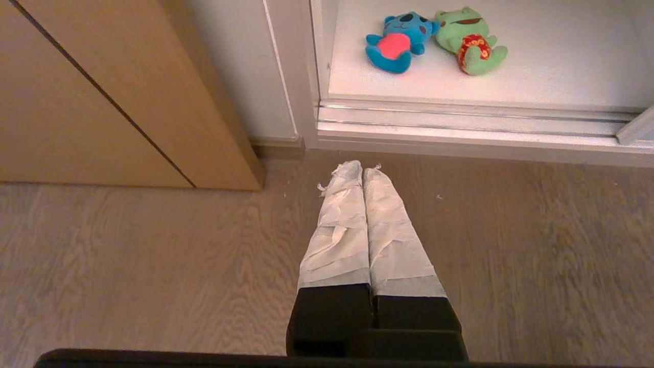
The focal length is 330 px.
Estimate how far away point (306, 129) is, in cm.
73.0
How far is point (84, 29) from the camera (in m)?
0.355
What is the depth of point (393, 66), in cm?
75.8
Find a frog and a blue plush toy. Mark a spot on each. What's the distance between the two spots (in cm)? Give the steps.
Frog: pixel (464, 37), depth ≈ 74.0 cm
Blue plush toy: pixel (410, 28), depth ≈ 74.0 cm
Gap across the image ≈ 12.4 cm
Depth gap = 74.0 − 74.0 = 0.0 cm
Straight-line distance = √(gap across the image² + depth gap²) = √(12.4² + 0.0²) = 12.4 cm
